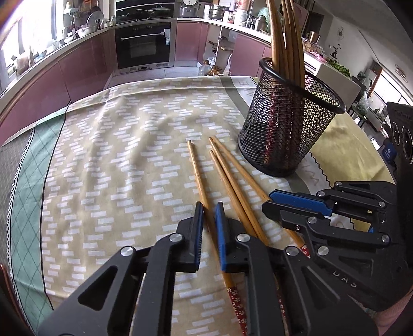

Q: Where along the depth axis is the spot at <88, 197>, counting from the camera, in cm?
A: 11.6 cm
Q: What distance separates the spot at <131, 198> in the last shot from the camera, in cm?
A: 12.4 cm
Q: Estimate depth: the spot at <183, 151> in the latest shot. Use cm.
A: 16.1 cm
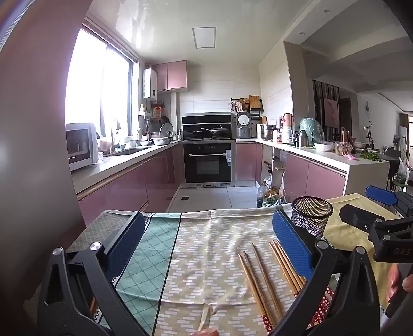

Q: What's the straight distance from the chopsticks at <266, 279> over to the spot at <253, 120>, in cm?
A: 294.7 cm
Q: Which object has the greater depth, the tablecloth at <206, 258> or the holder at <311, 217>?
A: The tablecloth
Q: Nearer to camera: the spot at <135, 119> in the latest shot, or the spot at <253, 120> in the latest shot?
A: The spot at <135, 119> in the latest shot
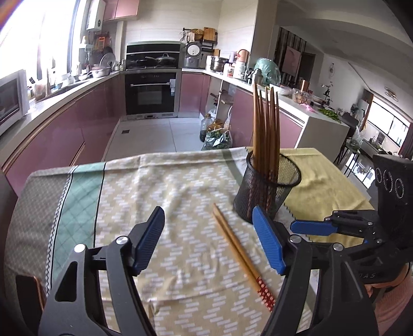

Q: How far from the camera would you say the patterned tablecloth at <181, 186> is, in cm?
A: 29.2 cm
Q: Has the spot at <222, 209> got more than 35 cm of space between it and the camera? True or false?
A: False
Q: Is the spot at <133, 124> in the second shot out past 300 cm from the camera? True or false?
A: False
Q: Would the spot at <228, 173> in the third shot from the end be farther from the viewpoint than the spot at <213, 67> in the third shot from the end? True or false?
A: False
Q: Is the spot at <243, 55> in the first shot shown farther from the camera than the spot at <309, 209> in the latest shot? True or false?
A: True
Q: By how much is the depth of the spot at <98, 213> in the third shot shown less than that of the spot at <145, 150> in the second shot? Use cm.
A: 116.9 cm
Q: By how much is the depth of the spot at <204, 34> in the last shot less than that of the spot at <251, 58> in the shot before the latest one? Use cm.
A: 30.6 cm
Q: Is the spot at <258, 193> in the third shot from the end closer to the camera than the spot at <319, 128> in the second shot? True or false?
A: True
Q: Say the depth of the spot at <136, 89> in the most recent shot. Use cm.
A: 190.2 cm
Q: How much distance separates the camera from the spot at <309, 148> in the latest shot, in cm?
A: 51.9 cm
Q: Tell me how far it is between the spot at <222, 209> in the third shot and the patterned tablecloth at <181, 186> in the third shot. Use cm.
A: 8.8 cm
